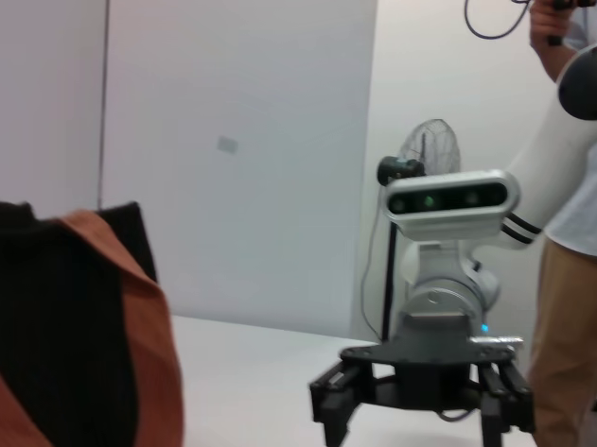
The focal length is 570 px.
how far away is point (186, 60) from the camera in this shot Looks like 2.9 feet.
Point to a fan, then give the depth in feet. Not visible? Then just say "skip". (430, 150), 7.0 feet
